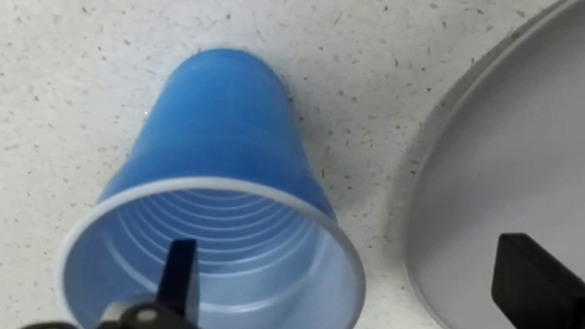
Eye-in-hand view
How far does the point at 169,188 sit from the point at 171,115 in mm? 54 millimeters.
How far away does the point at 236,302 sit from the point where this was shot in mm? 210 millimeters.
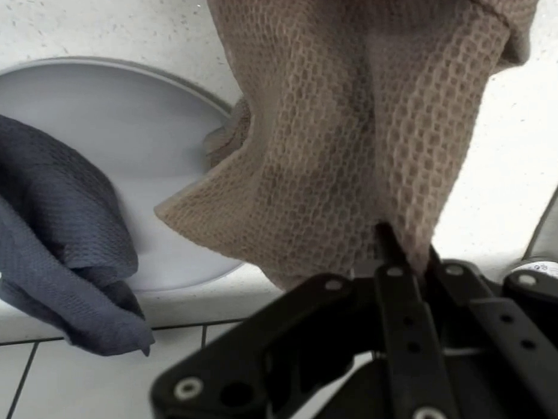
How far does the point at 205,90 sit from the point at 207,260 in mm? 192 millimeters.
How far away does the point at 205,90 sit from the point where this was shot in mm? 334 millimeters.
